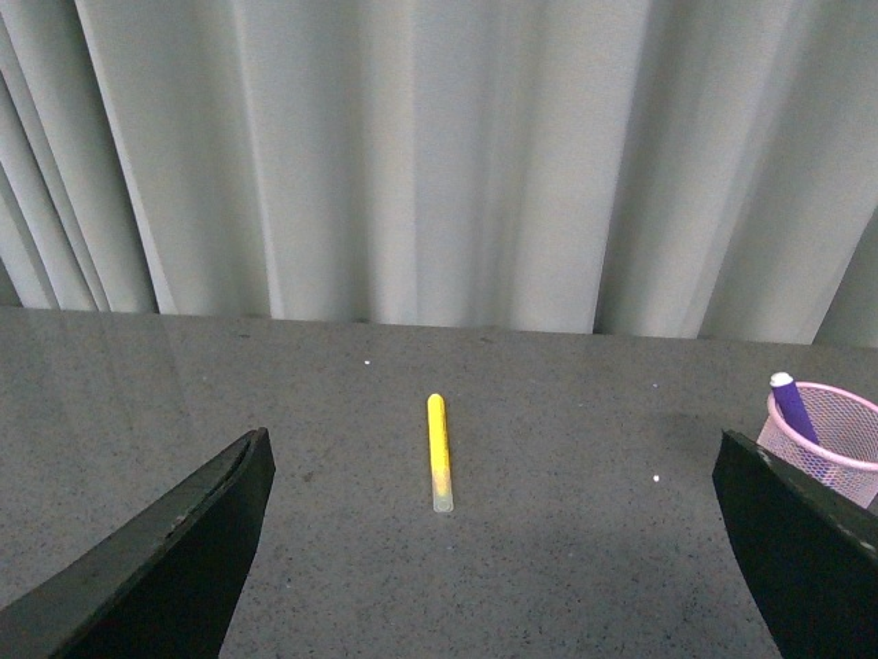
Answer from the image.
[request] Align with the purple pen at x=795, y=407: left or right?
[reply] right
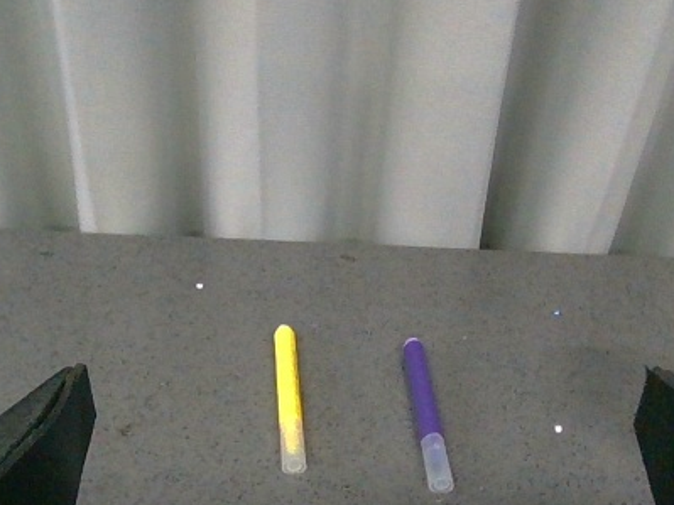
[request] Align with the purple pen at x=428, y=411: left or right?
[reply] right
